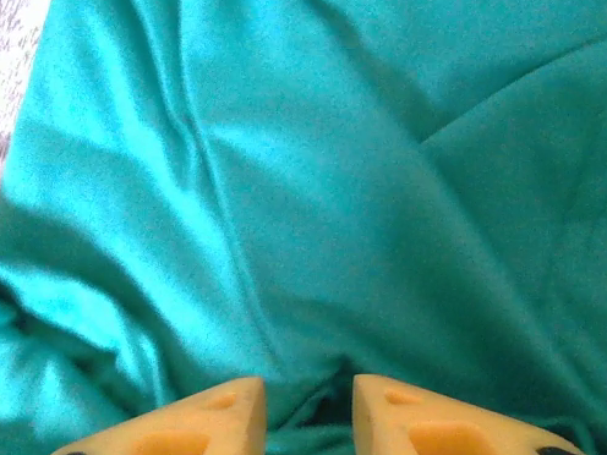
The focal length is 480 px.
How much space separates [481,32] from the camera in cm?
11.5

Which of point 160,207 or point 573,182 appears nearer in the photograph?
point 573,182

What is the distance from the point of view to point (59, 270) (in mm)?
138

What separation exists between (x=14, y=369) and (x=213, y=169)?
74mm

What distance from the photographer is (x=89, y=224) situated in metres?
0.138

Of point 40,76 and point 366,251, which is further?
point 40,76

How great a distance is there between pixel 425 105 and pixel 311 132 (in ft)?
0.095

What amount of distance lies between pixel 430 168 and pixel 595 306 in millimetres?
48

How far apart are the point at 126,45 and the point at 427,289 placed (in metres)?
0.109

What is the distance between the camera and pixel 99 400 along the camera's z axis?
0.403ft

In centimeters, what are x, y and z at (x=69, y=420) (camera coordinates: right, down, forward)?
(-5.9, 4.8, 12.0)

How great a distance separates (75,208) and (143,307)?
38mm

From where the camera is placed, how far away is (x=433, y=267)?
11.2 centimetres

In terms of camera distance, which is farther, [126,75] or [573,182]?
[126,75]

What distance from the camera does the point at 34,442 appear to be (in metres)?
0.119

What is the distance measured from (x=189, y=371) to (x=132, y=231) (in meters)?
0.042

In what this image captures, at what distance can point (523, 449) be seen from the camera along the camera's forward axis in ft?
0.207

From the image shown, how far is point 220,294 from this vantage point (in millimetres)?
122

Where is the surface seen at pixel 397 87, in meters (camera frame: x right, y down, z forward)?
(0.024, -0.035, 0.120)

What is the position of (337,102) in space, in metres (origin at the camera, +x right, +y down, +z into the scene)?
(0.009, -0.032, 0.121)

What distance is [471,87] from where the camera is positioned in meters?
0.115
